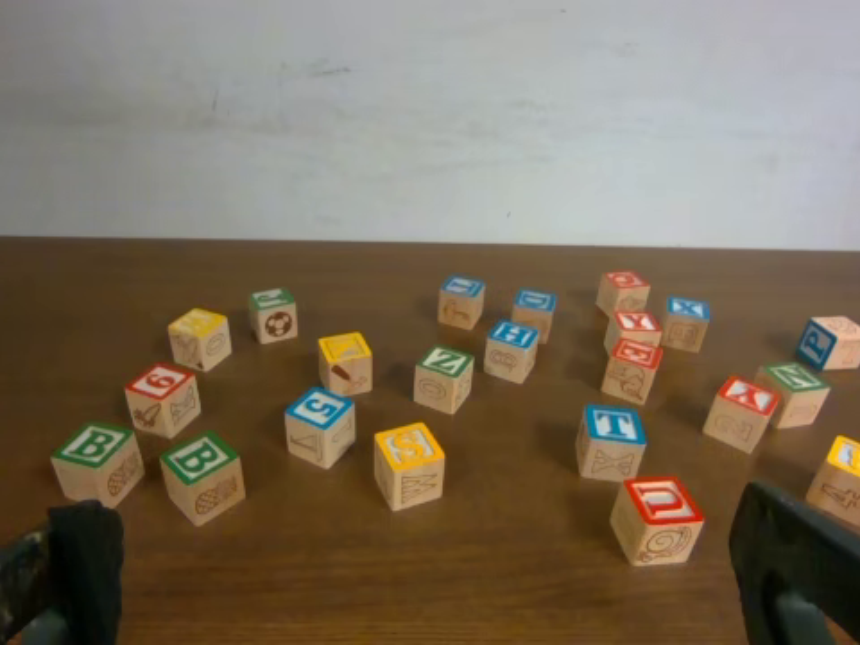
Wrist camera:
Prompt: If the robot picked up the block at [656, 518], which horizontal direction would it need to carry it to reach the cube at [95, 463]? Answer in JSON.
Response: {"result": "left"}

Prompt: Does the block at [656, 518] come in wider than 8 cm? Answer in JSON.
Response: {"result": false}

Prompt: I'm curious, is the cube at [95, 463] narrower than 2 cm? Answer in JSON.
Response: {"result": false}

